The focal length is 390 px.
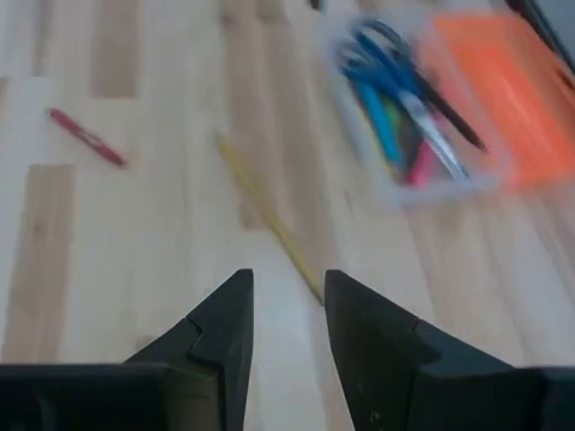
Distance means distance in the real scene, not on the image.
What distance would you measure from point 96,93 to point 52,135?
0.197 feet

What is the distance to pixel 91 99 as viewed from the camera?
354 mm

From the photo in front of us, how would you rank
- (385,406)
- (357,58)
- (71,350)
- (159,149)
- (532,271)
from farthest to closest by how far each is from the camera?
(357,58) > (532,271) > (159,149) > (71,350) > (385,406)

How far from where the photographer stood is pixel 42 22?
38.3 centimetres

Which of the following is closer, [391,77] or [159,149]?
[159,149]

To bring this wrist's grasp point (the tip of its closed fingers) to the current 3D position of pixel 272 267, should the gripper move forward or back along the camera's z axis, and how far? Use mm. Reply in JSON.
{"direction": "forward", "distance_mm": 210}

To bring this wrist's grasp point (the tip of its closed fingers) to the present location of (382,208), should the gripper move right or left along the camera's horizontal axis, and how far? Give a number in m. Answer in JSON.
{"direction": "right", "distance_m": 0.086}

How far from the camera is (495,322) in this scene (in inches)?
13.46

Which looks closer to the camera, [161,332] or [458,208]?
[161,332]

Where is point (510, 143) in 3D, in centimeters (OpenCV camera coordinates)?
(23.7, -7.7, 43.6)

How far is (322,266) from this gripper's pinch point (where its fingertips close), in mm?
223

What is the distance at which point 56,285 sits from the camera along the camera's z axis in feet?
0.903

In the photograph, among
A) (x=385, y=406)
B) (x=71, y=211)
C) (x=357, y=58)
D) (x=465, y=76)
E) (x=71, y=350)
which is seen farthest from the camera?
(x=465, y=76)

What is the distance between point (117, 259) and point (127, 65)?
20.8cm

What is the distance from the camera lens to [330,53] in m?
0.444

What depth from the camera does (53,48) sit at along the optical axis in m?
0.371

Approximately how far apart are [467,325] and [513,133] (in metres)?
0.230

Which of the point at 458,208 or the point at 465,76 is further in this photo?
the point at 465,76

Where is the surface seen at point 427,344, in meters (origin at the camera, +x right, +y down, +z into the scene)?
(0.023, 0.022, 0.067)

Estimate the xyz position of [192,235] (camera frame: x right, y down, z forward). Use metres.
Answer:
(-0.079, 0.016, 0.316)

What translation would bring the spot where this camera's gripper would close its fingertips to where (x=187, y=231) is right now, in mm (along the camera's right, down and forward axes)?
(-84, -6, 207)

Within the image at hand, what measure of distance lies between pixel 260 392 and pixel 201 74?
0.304 metres

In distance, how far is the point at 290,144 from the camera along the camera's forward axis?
0.379 meters

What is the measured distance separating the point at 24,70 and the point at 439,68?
1.396ft

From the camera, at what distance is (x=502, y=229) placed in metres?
0.387

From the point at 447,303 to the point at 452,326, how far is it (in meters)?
0.019

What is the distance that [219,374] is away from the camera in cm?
5.7
